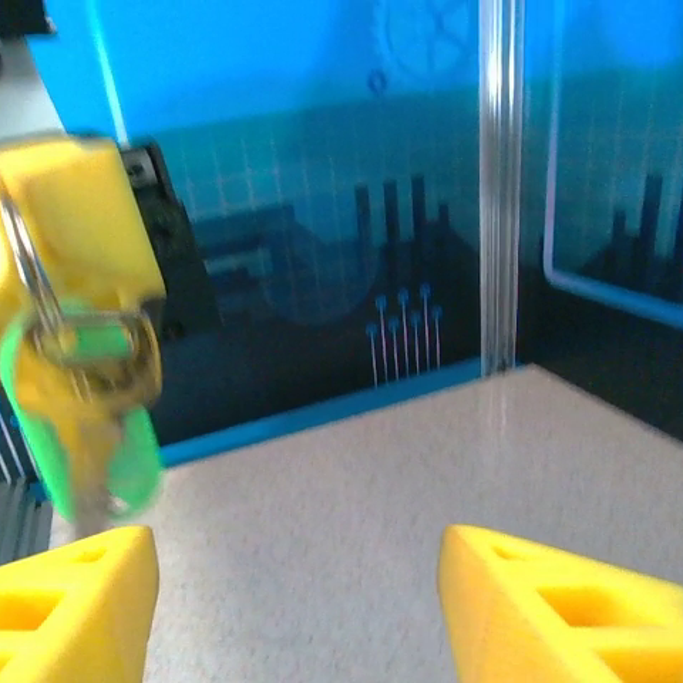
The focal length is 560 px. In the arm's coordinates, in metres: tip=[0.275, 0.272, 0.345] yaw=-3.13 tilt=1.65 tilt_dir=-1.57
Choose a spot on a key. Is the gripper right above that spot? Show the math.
Key: at (108, 373)
Spot straight below the gripper: below the picture
Offset right in the picture ~ -0.030 m
Offset up in the picture ~ 0.018 m
Picture right, in the arm's axes = (cos(yaw), sin(yaw)) = (cos(-3.13), sin(-3.13)) = (-1.000, -0.012)
Picture up, in the arm's axes = (-sin(yaw), cos(yaw)) = (0.012, -1.000)
Move = offset right * picture right + offset up * picture up = -0.030 * (-1.000, -0.012) + 0.018 * (0.012, -1.000) = (0.030, -0.018) m
Target = tip + move = (0.275, 0.272) + (0.030, -0.018) = (0.305, 0.254) m
Length of the move = sqrt(0.030**2 + (-0.018)**2) = 0.035 m
Lined up (within 0.02 m)? 0.035 >= 0.02, so no
